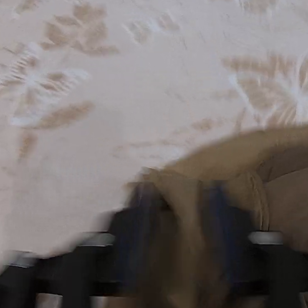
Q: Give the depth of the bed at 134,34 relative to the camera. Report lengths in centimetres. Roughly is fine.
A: Roughly 27 cm from the viewpoint.
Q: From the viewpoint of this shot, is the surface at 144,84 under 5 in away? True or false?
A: false
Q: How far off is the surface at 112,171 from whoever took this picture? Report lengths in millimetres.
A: Depth: 197 mm.
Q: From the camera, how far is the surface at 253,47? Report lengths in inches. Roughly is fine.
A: Roughly 10 in from the viewpoint.
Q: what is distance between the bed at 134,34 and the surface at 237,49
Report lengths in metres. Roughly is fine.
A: I get 0.12 m.
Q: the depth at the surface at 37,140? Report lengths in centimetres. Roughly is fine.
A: Estimated at 21 cm.
